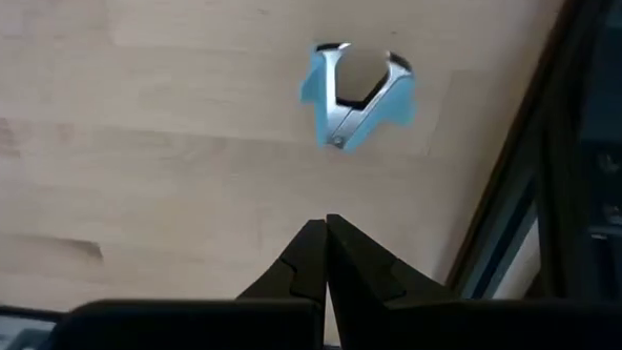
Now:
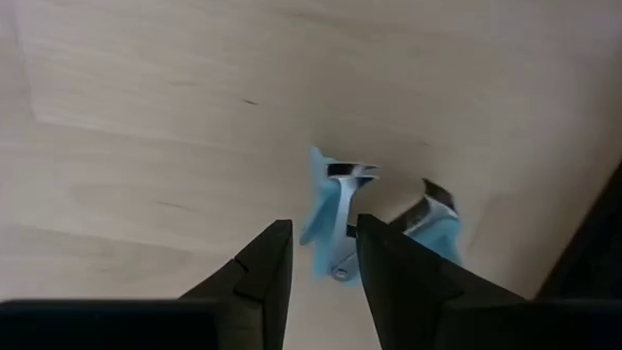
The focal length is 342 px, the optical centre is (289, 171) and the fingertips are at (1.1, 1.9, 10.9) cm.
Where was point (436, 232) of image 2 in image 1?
[397, 90]
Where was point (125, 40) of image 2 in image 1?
out of view
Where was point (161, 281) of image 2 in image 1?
[209, 165]
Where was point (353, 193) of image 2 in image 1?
[335, 61]
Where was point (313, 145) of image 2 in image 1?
[311, 40]
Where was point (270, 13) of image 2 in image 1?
out of view
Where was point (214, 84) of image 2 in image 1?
[236, 0]
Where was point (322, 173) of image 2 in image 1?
[313, 53]
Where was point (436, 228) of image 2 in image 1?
[397, 86]
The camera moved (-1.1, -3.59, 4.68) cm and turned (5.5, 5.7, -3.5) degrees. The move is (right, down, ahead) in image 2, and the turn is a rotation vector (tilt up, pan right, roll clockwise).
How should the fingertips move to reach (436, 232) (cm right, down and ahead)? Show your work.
Same point in image 1: (397, 90)
Lens distortion: small
Corrected for the turn = (397, 90) rotated by (-5.5, -5.7, 3.5) degrees = (363, 131)
Parallax in y = 131 - 232 = -101 px
Pixels from centre = 131 - 171 = -40 px
Depth = (focal length * move down - pixels from centre * move ahead) / parallax = (342 * (-3.59) - (-40) * 4.68) / (-101) = (-1227.78 - (-187.2)) / (-101) = -1040.58 / (-101) = 10.3 cm
Right of the camera = (x - centre x) * depth / focal length = (436 - 289) * 10.3 / 342 = 4.4 cm
Down from the camera = (y - centre y) * depth / focal length = (232 - 171) * 10.3 / 342 = 1.8 cm
Offset = (right, down, depth) - fingertips = (4.4, 1.8, 10.3) - (1.1, 1.9, 10.9) = (3.3, -0.1, -0.6) cm
If I closed now, would that point be between the fingertips? maybe
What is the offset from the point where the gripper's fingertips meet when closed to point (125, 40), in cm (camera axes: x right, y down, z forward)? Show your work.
Same point in image 1: out of view, so can't triangulate
Depth: about 10.7 cm
Right of the camera = (x - centre x) * depth / focal length = (125 - 289) * 10.7 / 342 = -5.1 cm
Down from the camera = (y - centre y) * depth / focal length = (40 - 171) * 10.7 / 342 = -4.1 cm
Offset = (right, down, depth) - fingertips = (-5.1, -4.1, 10.7) - (1.1, 1.9, 10.9) = (-6.2, -6.0, -0.2) cm
If I closed now, would that point be between the fingertips? no
